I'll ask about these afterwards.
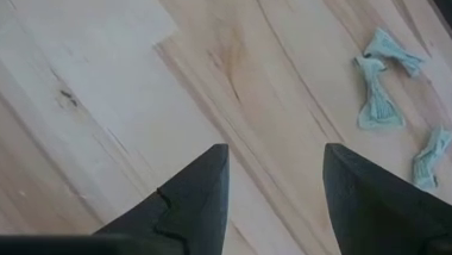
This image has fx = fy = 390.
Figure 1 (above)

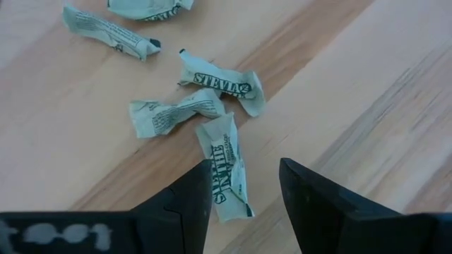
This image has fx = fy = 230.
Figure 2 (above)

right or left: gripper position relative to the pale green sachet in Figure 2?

right

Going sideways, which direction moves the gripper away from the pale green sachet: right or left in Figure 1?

left

